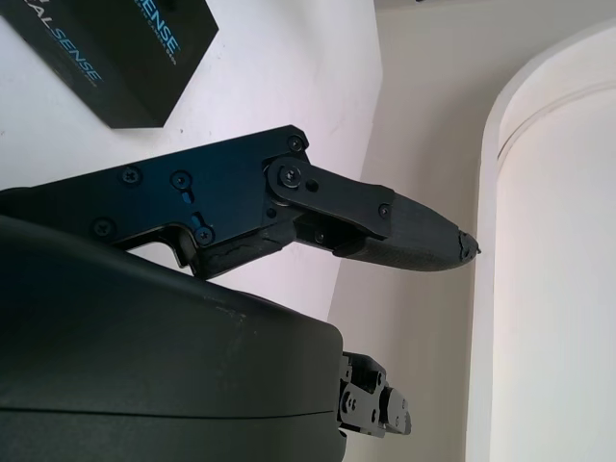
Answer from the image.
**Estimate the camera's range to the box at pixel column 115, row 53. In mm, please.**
188 millimeters

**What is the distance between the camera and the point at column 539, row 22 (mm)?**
1132 millimeters

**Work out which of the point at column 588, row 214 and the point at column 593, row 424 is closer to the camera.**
The point at column 593, row 424

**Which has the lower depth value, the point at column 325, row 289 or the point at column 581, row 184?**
The point at column 325, row 289

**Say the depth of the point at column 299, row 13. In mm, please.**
470 millimeters

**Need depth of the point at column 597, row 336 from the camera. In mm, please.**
751 millimeters

